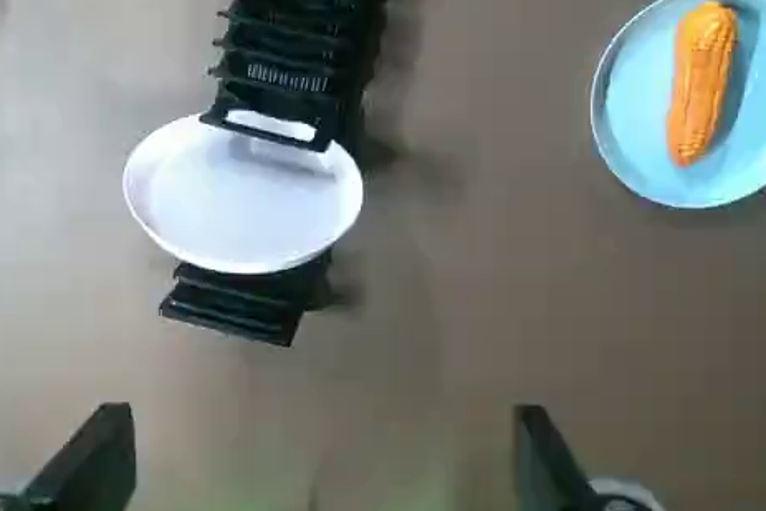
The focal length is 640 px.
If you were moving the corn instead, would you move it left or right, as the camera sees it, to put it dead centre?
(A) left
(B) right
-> A
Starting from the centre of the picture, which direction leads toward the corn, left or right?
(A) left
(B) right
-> B
